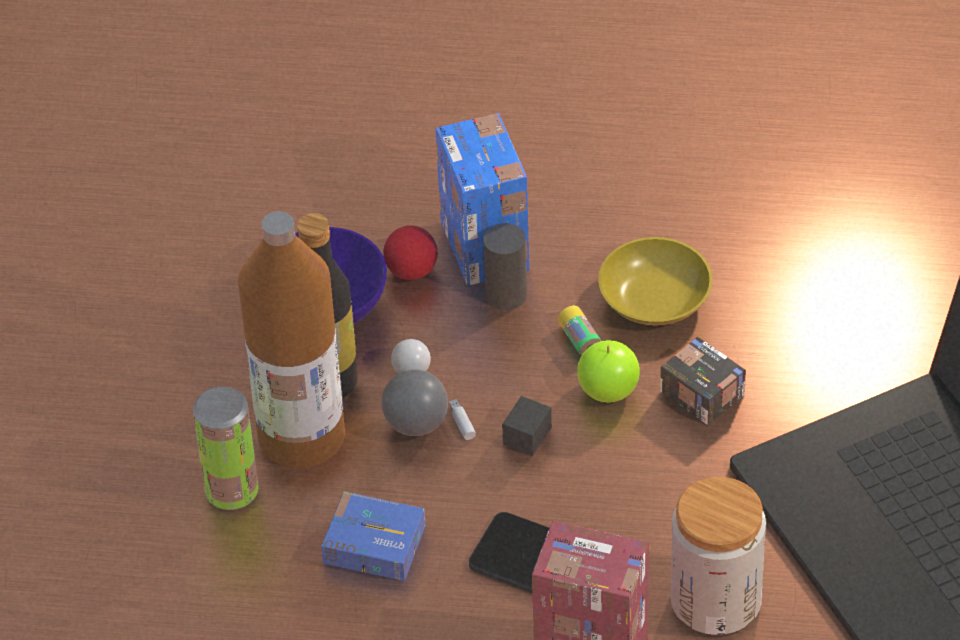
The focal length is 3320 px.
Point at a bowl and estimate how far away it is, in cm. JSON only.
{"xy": [655, 280], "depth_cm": 345.4}
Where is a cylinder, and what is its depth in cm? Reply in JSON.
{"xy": [505, 266], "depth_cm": 338.8}
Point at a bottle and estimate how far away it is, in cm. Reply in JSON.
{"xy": [291, 348], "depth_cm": 317.2}
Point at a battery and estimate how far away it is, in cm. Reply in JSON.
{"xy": [578, 328], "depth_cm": 338.5}
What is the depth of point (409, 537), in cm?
321.1
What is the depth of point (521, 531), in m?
3.24
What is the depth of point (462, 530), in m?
3.25
